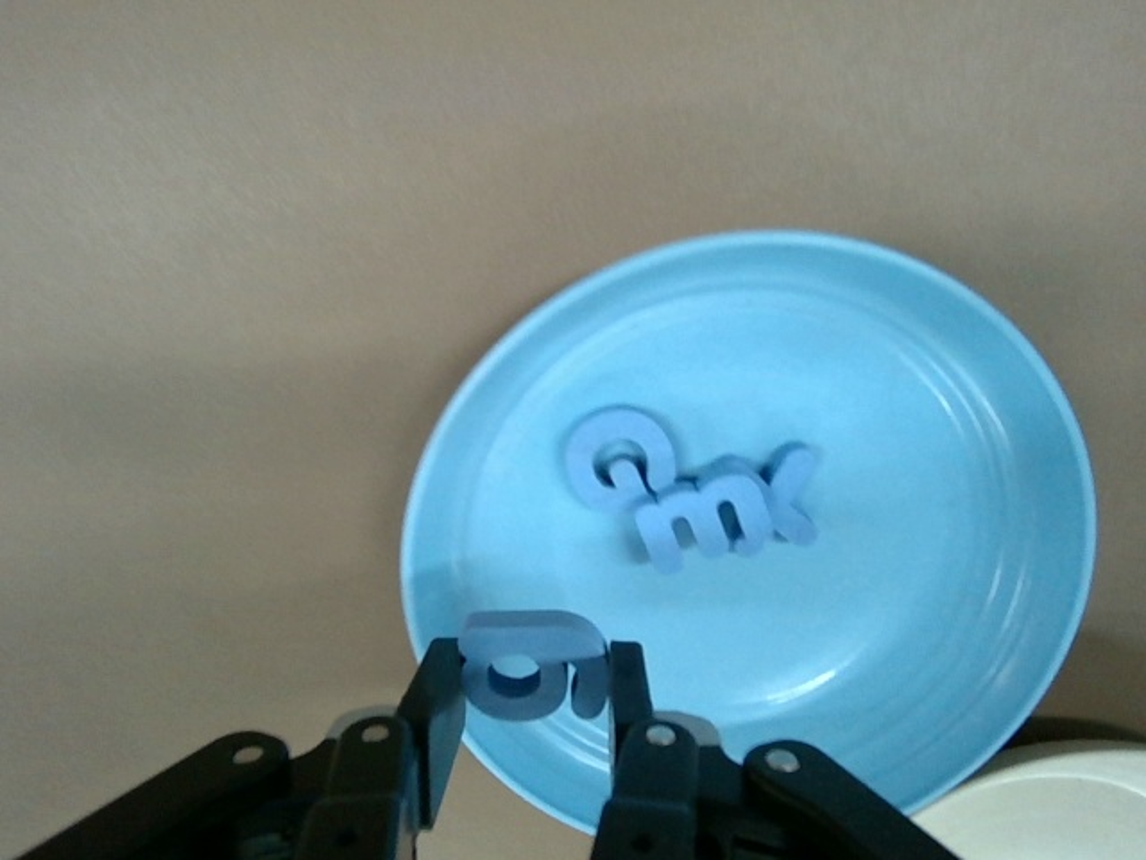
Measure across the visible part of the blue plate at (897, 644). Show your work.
Real span ≈ 18.4 cm
Edge pixels: (461, 389), (1086, 592)
Span in pixels = √((1086 − 461)² + (592 − 389)²) = 657 px
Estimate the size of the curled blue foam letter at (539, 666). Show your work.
Real span ≈ 3.1 cm
Edge pixels: (464, 666), (606, 666)
Span in pixels = 606 − 464 = 142 px
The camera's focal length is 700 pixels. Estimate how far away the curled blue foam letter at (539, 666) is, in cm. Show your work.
Depth = focal length × real span / span in pixels = 700 × 3.1 / 142 = 15.3 cm
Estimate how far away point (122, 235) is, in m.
0.20
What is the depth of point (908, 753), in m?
0.22
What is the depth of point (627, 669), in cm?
14.5
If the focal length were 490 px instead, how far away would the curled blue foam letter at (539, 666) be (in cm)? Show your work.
Depth = focal length × real span / span in pixels = 490 × 3.1 / 142 = 10.7 cm
